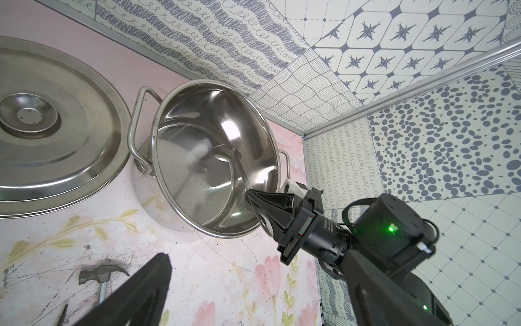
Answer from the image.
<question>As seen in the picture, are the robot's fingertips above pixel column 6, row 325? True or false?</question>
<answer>True</answer>
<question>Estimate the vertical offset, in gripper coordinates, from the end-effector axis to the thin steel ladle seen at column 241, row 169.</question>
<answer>Down: 6.3 inches</answer>
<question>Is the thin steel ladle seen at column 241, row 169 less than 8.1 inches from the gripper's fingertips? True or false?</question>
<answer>False</answer>
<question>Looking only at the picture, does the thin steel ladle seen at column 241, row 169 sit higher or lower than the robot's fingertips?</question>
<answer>Higher</answer>
